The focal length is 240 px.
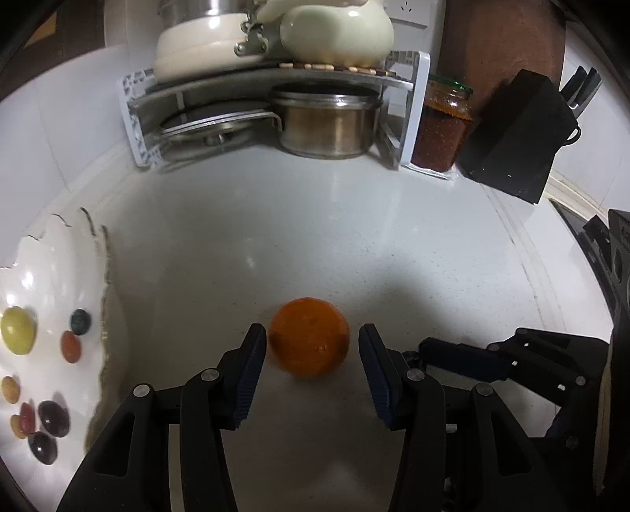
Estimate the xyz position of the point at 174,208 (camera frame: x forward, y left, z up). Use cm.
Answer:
(23.4, 15.4, 6.5)

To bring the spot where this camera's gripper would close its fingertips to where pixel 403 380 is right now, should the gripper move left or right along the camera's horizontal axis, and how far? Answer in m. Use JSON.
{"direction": "right", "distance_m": 0.032}

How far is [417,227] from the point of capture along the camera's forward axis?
22.1 cm

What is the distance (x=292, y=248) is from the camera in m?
0.198

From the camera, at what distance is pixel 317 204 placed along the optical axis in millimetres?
238

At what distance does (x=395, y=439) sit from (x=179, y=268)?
0.200 m

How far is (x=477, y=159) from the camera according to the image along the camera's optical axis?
28.8 centimetres

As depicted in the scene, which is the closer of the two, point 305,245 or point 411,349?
point 411,349

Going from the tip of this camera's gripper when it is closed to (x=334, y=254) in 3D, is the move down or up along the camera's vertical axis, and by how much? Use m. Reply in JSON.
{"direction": "up", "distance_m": 0.045}

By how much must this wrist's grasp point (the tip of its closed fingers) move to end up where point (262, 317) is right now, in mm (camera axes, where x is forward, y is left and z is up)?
(26, 33, 1)

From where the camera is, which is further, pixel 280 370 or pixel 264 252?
pixel 264 252

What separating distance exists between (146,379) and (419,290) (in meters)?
0.207

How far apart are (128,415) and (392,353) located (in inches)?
3.96

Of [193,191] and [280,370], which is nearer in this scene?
[280,370]

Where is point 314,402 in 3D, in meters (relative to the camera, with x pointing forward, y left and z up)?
(0.122, -0.001, -0.076)

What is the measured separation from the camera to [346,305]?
6.49 inches

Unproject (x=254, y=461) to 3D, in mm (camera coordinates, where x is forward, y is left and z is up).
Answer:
(97, 31, -105)

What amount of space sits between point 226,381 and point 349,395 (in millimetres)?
80

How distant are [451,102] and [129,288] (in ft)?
1.344

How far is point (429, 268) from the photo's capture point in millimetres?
188

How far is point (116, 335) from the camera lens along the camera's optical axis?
0.280ft

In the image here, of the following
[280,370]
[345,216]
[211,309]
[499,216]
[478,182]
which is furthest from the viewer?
[478,182]

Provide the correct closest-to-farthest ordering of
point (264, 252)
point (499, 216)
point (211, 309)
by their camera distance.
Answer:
point (211, 309)
point (264, 252)
point (499, 216)

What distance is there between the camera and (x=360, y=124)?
0.894 ft

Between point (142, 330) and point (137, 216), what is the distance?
6.33 inches

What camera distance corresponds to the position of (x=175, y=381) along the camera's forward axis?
0.403ft

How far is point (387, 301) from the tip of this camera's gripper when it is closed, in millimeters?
67
